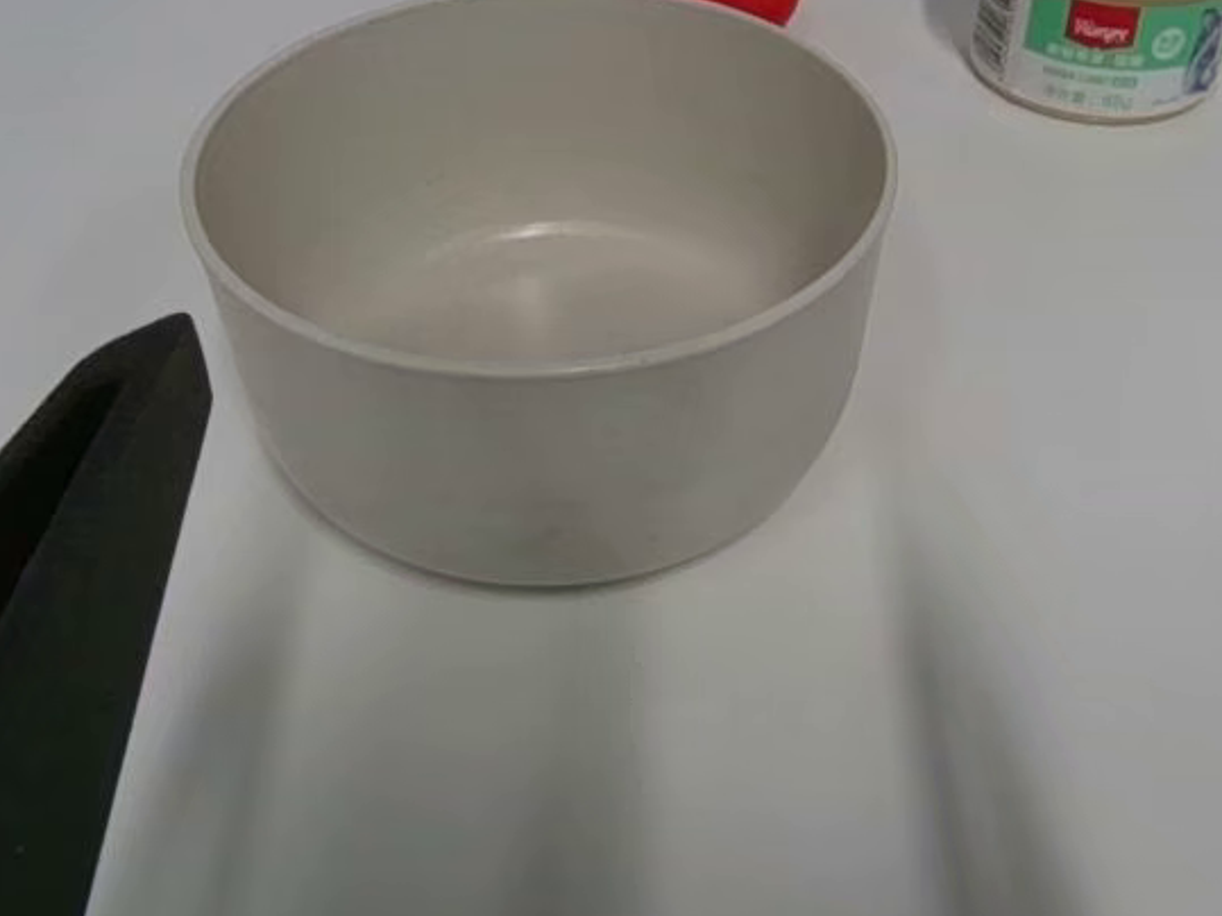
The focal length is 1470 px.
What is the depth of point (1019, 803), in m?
0.208
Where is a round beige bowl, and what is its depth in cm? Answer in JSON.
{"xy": [538, 198], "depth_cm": 29.7}
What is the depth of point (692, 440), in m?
0.212
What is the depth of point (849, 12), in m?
0.392
